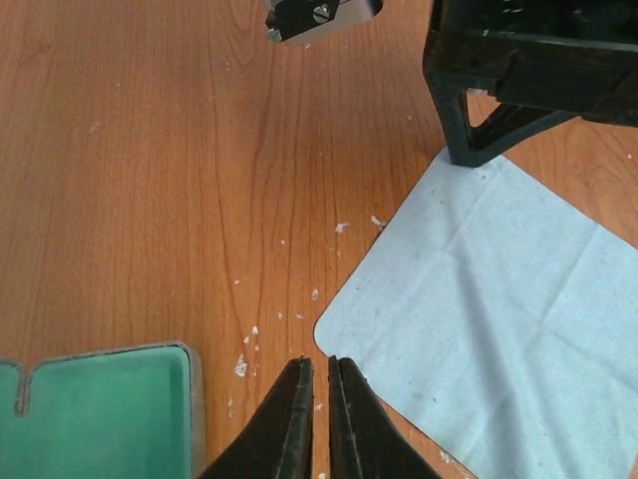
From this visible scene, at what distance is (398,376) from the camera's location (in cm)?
16.8

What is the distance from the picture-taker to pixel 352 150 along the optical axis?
206mm

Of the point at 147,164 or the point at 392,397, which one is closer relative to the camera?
the point at 392,397

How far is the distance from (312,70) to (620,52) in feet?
0.53

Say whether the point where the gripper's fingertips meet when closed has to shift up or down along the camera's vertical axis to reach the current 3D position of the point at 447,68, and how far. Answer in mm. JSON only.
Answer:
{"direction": "up", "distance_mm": 82}

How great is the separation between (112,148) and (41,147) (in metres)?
0.04

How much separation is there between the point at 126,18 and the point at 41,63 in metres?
0.06

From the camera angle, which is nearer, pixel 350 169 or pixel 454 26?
pixel 454 26

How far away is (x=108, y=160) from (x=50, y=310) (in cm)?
8.0

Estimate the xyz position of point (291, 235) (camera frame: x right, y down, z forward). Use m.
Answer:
(-0.012, -0.003, 0.190)

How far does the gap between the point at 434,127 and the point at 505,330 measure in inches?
4.34

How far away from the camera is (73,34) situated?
233mm

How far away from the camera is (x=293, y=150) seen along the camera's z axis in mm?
206

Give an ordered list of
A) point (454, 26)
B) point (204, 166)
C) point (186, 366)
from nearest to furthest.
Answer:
point (454, 26), point (186, 366), point (204, 166)

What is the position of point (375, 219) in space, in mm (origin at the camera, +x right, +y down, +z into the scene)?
(29, -11, 193)

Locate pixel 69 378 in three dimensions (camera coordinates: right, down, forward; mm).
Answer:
(-104, 58, 162)

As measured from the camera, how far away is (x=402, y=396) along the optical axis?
6.52 inches

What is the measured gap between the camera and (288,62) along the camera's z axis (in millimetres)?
225

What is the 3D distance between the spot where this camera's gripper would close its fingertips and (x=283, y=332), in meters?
0.08

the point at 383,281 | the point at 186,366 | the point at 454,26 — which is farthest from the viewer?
the point at 383,281

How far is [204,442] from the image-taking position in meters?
0.16

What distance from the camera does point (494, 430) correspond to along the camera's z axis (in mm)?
161

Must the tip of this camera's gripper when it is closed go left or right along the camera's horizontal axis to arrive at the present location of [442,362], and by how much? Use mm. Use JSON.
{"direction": "right", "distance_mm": 54}

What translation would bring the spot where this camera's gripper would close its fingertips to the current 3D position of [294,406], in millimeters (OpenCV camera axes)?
(-5, -5, -25)

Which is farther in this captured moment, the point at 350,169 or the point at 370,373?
the point at 350,169

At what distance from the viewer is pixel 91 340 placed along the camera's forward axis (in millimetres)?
174

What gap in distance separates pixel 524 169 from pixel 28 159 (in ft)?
0.86
